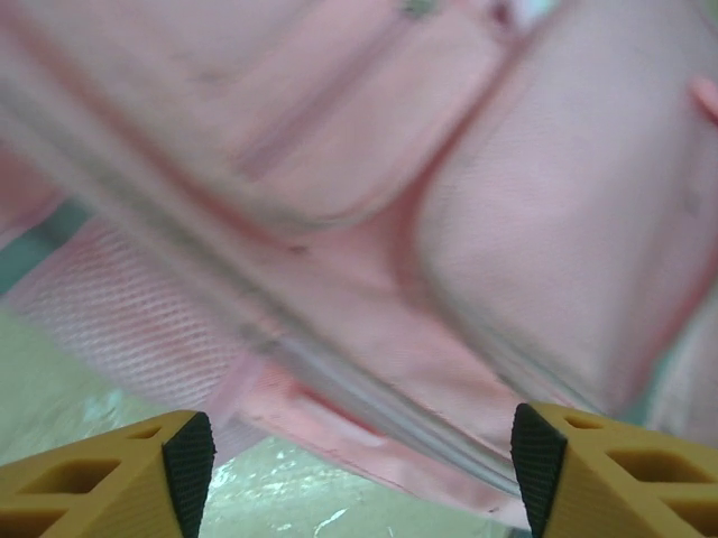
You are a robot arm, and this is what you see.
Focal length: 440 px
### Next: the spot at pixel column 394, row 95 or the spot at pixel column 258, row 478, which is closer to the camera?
the spot at pixel column 394, row 95

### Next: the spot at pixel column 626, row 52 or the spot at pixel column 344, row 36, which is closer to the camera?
the spot at pixel column 344, row 36

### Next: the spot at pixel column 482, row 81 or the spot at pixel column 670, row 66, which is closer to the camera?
the spot at pixel column 482, row 81

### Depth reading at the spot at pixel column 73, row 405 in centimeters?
about 18.1cm

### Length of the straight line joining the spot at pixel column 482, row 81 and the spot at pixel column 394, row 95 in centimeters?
about 3.6cm

